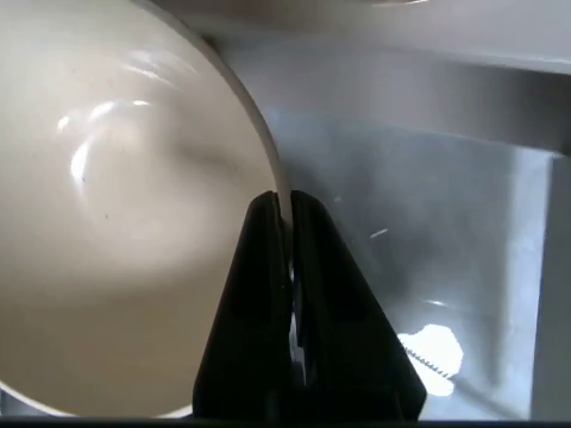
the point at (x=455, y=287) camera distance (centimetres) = 62
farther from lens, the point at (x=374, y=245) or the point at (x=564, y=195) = point at (x=374, y=245)
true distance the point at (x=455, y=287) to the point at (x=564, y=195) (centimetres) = 22
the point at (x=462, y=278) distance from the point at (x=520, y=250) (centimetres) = 9
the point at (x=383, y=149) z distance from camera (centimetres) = 61
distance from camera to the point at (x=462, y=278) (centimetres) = 61
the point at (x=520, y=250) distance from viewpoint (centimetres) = 59
